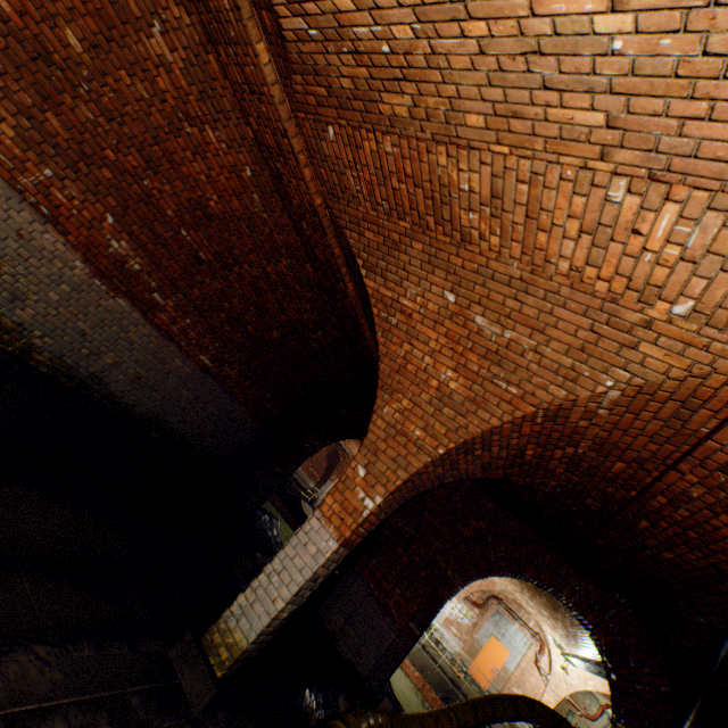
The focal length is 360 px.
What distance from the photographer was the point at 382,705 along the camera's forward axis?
7.75 meters

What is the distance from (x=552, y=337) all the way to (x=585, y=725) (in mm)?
32337

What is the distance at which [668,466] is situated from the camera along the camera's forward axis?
324 centimetres

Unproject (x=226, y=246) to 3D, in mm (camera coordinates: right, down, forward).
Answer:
(-2284, -1962, 6066)

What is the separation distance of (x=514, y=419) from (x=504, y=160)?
7.14 feet

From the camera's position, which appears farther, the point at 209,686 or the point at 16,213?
the point at 16,213

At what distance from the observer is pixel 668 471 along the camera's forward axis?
10.3 ft

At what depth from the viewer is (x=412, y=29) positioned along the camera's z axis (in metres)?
1.94

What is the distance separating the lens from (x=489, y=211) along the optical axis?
8.97 feet

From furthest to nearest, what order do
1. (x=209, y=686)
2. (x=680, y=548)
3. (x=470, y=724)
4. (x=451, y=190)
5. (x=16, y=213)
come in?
(x=470, y=724), (x=16, y=213), (x=680, y=548), (x=209, y=686), (x=451, y=190)

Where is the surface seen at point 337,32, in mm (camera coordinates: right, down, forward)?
(-168, -2082, 2285)

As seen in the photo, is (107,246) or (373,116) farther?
(107,246)

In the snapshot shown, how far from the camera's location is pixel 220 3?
3.11 metres

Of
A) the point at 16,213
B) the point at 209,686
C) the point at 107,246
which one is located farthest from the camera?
the point at 107,246

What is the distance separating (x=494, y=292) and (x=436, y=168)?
113 centimetres

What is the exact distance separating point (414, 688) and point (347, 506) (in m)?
18.0

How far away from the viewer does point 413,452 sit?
395 cm

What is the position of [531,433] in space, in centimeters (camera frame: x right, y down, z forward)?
(168, 70, 365)

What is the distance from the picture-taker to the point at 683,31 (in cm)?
129

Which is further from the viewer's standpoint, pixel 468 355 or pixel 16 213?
pixel 16 213

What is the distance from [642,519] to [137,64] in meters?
7.58

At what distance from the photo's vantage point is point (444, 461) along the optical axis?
4.00m

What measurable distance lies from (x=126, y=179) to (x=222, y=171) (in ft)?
4.27
